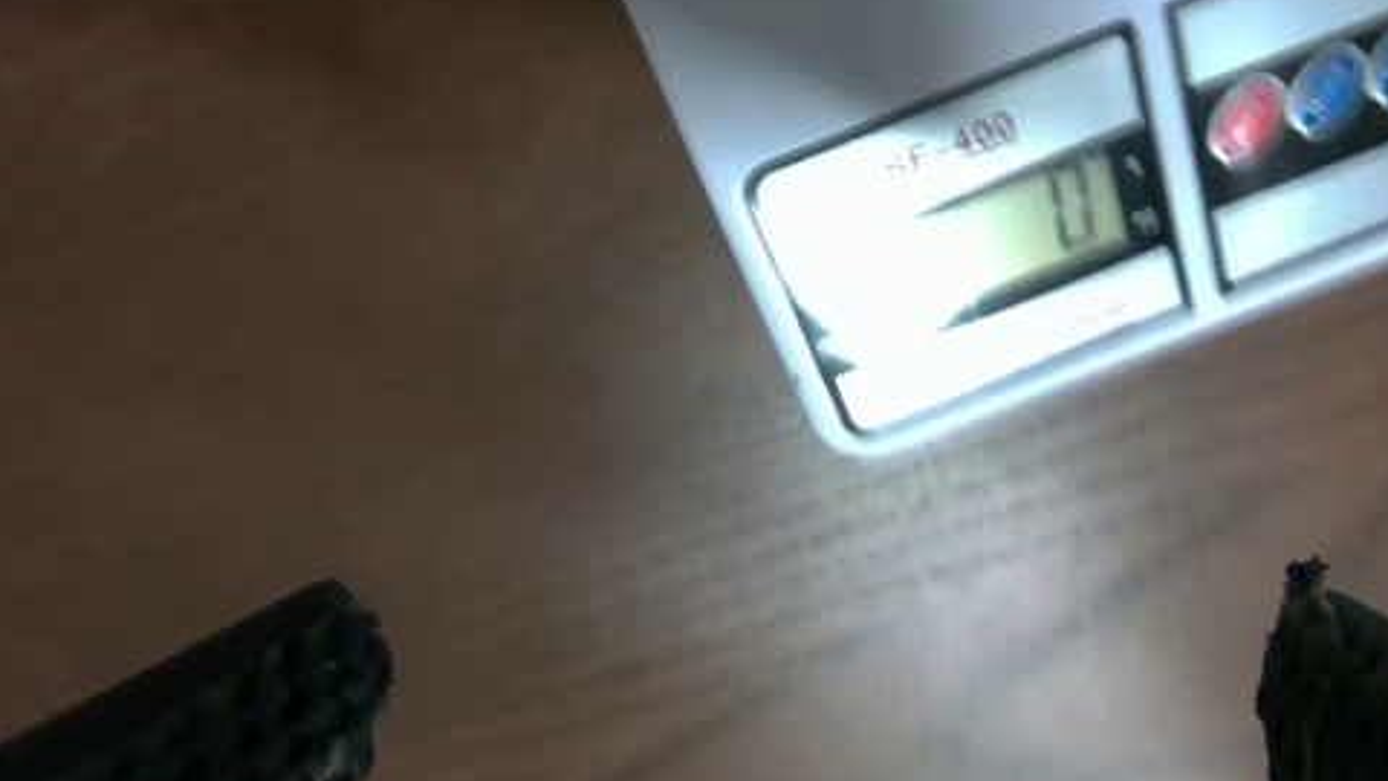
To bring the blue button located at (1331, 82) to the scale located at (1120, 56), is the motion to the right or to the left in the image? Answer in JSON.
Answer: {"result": "left"}
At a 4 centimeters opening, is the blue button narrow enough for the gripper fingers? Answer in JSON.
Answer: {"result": true}
